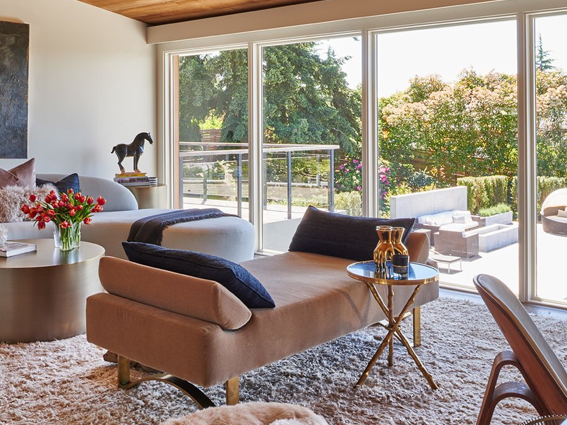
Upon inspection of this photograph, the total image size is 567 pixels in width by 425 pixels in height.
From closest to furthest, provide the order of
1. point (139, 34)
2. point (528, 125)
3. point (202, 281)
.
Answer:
point (202, 281)
point (528, 125)
point (139, 34)

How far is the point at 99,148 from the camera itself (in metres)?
7.03

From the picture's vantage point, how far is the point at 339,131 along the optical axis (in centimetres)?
627

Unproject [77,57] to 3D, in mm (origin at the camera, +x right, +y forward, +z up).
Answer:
(-2129, 6733, 1607)

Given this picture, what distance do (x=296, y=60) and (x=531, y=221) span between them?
268 cm

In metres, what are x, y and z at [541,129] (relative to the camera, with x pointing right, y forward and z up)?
(1.87, 5.17, 0.60)

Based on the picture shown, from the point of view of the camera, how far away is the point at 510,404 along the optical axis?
3175 millimetres

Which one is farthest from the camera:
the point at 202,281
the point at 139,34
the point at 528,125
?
the point at 139,34

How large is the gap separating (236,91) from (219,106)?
0.88 ft

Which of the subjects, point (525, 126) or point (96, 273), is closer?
point (96, 273)

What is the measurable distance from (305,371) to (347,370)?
22 centimetres

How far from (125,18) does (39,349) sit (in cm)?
467

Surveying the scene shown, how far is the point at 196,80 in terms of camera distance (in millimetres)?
7423

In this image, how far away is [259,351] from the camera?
9.46ft

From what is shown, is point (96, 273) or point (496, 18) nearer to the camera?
point (96, 273)

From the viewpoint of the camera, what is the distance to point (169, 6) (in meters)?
6.69

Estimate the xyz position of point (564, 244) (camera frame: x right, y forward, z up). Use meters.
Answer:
(2.04, 5.15, -0.24)

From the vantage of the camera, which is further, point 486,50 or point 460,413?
point 486,50

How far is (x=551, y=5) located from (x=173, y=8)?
3.52 m

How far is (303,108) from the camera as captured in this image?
21.5ft

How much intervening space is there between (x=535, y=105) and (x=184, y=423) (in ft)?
13.2

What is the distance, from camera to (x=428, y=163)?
5.74 metres

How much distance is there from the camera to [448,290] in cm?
563
